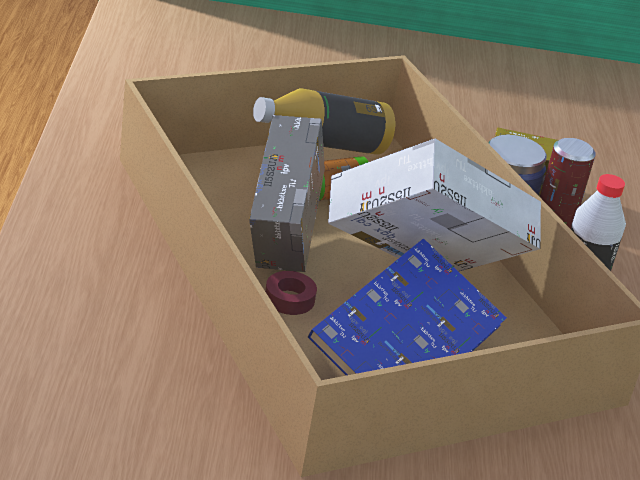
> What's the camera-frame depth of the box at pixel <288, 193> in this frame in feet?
5.2 feet
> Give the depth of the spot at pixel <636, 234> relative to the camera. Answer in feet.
6.0 feet
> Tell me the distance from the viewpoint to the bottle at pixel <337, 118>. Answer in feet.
5.5 feet
